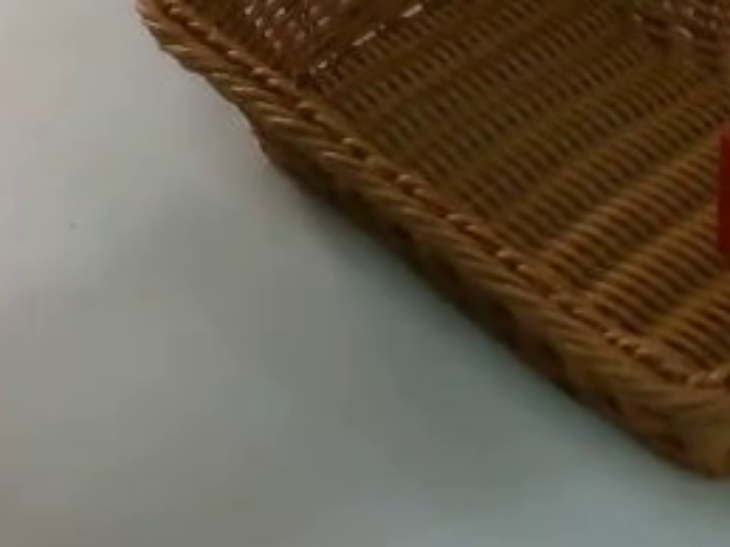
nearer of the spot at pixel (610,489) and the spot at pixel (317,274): the spot at pixel (610,489)
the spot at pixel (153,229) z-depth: 24.1 inches
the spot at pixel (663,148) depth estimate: 23.2 inches
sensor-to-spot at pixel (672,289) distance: 21.1 inches
